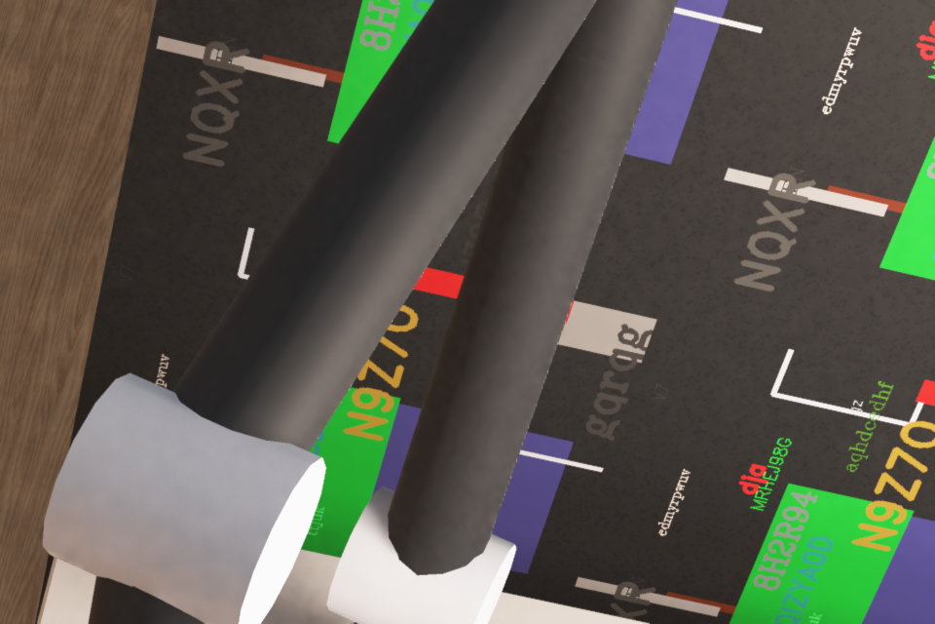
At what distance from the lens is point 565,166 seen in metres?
1.225

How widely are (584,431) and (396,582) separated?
0.292m

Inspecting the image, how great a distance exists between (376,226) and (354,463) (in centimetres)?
68.8

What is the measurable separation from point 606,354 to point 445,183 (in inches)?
23.83

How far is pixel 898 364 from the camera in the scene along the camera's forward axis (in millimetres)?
1580

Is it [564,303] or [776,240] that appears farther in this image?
[776,240]

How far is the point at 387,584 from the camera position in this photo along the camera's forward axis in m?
1.362

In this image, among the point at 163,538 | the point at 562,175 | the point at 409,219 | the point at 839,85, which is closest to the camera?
the point at 163,538

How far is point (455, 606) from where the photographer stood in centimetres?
135.7

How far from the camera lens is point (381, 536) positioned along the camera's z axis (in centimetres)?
136.7

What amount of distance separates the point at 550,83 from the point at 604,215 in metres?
0.322

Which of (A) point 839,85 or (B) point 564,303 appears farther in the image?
(A) point 839,85

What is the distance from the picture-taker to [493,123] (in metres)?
1.009

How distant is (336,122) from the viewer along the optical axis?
1496mm

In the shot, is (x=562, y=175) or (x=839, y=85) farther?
(x=839, y=85)

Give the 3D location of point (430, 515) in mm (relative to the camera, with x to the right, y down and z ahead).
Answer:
(-19, 103, 1340)

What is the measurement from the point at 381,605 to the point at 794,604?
42.3 cm

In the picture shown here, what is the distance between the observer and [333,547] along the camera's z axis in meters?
1.694

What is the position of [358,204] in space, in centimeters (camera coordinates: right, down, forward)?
(-4.0, -4.0, 97.7)

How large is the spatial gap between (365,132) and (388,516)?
415mm

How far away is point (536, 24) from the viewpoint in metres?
1.022

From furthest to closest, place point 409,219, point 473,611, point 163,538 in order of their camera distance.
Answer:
point 473,611 > point 409,219 > point 163,538

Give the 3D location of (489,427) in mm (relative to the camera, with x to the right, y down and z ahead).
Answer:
(11, 57, 1307)
